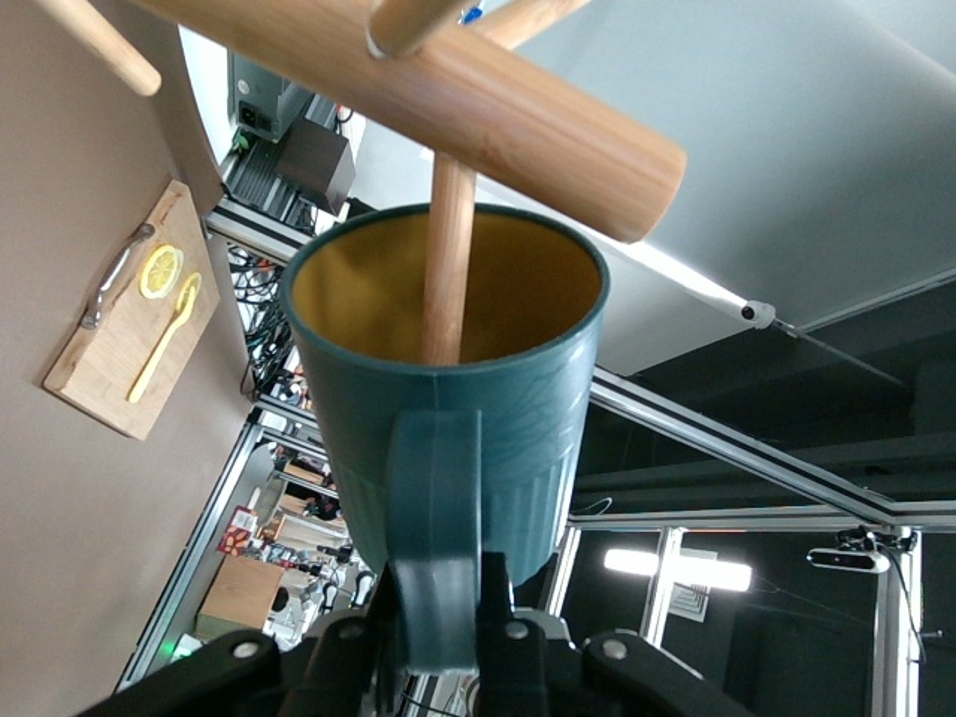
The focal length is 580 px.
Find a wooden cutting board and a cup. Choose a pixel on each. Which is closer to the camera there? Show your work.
Wooden cutting board: at (94, 374), depth ≈ 56.6 cm
Cup: at (453, 459), depth ≈ 11.0 cm
Comparison: 11.0 < 56.6
Closer: cup
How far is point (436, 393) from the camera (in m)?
0.12
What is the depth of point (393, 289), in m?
0.17
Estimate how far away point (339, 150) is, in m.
0.77
